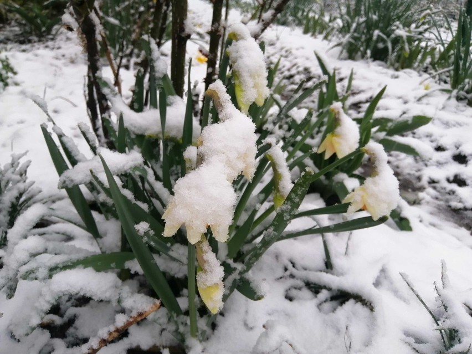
Would you mind estimating how wide the narrow green leaf @ (142,247) is?
a. 15 mm
b. 26 mm

a. 15 mm

How wide is the thin brown stick @ (109,54) where the fingers would close on it, in mm? No need to be exact.

7 mm

Is the thin brown stick @ (109,54) farther from the camera than the green stem @ (191,289), or is it the other way around?
a. the thin brown stick
b. the green stem

a. the thin brown stick

